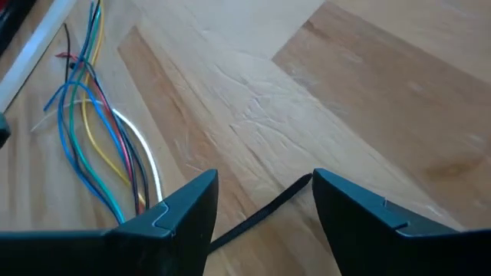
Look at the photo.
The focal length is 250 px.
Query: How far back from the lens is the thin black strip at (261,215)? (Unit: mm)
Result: 123mm
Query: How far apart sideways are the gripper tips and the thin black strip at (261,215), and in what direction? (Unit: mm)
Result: left 3mm
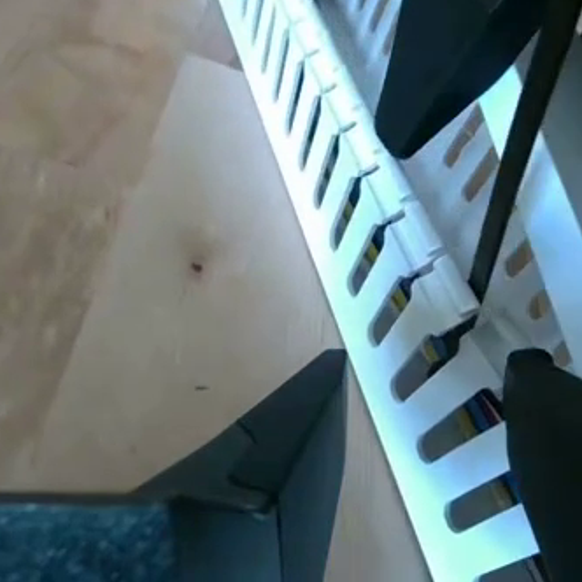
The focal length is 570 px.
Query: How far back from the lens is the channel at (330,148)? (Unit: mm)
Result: 127mm
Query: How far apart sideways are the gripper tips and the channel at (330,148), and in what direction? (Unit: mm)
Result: left 18mm
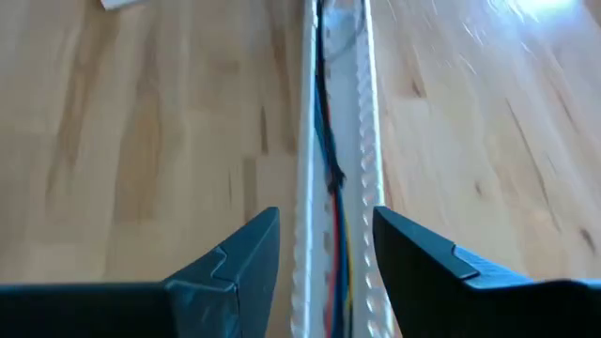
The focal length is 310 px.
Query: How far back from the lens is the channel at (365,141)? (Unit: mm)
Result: 260mm
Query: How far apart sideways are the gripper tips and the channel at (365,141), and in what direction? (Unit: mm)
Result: right 44mm
